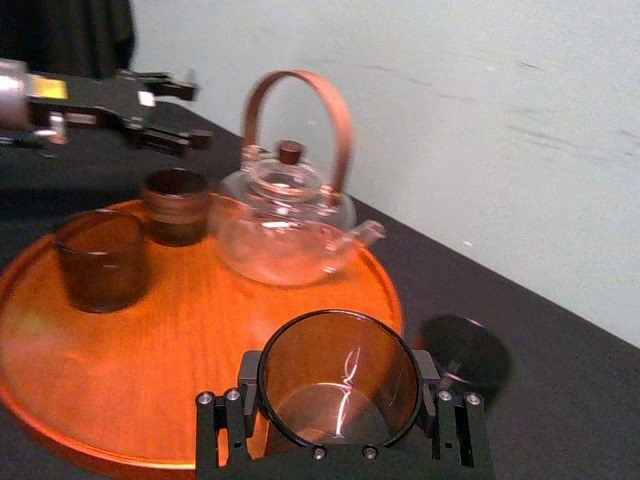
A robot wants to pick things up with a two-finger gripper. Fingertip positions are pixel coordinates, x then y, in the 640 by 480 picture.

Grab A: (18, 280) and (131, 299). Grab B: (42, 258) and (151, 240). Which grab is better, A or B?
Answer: B

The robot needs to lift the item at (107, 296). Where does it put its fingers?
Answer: [[40, 269], [160, 253]]

